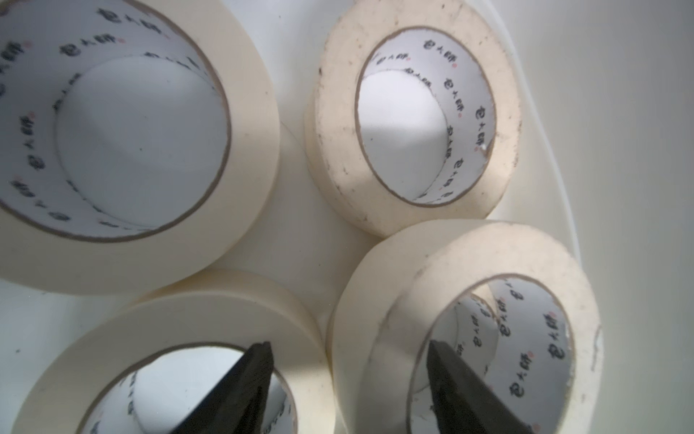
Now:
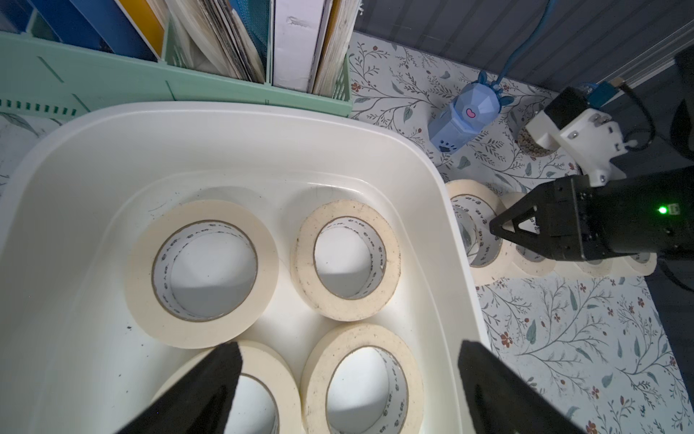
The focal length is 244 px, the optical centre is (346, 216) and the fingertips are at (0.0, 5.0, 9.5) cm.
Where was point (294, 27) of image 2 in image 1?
out of view
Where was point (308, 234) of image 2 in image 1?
[343, 60]
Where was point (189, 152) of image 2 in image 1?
out of view
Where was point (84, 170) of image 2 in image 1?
out of view
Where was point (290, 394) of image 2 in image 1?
[311, 373]
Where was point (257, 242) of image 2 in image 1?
[227, 70]
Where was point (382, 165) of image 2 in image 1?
out of view
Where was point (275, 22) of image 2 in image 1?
out of view
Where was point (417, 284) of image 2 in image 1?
[538, 186]
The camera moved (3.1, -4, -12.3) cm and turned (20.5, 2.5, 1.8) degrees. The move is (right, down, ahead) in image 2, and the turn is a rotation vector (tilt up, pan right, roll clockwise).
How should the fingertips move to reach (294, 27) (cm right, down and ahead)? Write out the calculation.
In image 1: out of view, so can't triangulate
Depth ≈ 22.2 cm
Right of the camera ≈ -4.7 cm
Down from the camera ≈ -16.2 cm
Offset = (right, down, depth) - fingertips = (-4.7, -16.2, 22.2) - (0.0, 5.0, 9.5) = (-4.7, -21.2, 12.7) cm
Is that point where the fingertips would close? no
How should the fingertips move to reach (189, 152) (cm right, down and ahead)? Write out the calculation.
In image 1: out of view, so can't triangulate
Depth ≈ 22.8 cm
Right of the camera ≈ -14.7 cm
Down from the camera ≈ -5.6 cm
Offset = (right, down, depth) - fingertips = (-14.7, -5.6, 22.8) - (0.0, 5.0, 9.5) = (-14.7, -10.6, 13.3) cm
Is that point where the fingertips would close? no
